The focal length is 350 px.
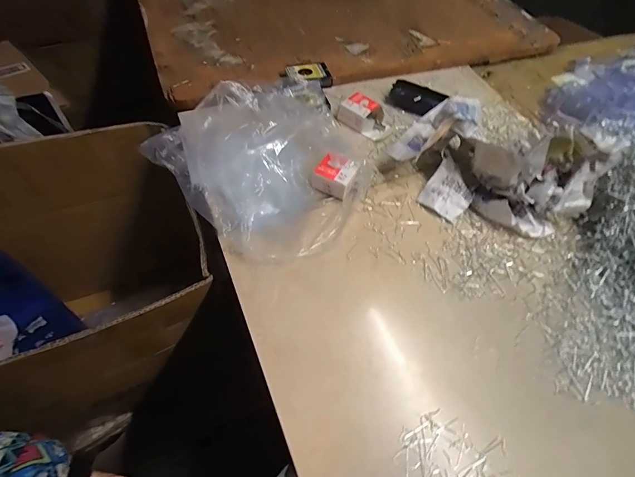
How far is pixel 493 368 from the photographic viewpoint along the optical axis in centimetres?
38.7

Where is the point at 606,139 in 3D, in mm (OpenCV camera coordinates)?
(364, -125, 445)

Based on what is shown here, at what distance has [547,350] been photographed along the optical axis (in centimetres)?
40.2

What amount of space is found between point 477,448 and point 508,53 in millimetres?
768

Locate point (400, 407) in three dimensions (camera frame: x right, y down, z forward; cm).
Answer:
(8.4, 17.0, 35.7)

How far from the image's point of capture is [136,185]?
64.6 centimetres

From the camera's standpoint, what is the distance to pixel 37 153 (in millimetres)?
545

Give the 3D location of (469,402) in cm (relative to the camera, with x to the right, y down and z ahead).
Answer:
(15.7, 16.9, 36.4)

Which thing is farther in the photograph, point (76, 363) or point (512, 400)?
point (76, 363)

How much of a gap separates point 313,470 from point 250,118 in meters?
0.45

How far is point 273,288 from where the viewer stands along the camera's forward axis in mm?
417

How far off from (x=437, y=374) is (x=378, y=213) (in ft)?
0.72

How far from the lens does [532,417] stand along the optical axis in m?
0.36

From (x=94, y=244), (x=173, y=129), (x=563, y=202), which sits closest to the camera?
(x=563, y=202)

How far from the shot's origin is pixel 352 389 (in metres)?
0.37

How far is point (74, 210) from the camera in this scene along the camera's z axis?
0.66 m

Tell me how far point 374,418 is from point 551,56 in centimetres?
87.4

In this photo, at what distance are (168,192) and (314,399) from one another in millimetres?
506

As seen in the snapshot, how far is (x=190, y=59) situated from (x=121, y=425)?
2.472 ft

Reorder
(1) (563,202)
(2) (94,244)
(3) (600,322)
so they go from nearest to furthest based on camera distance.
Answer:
(3) (600,322)
(1) (563,202)
(2) (94,244)

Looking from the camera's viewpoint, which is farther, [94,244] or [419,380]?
[94,244]

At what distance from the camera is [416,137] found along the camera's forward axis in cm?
52.7
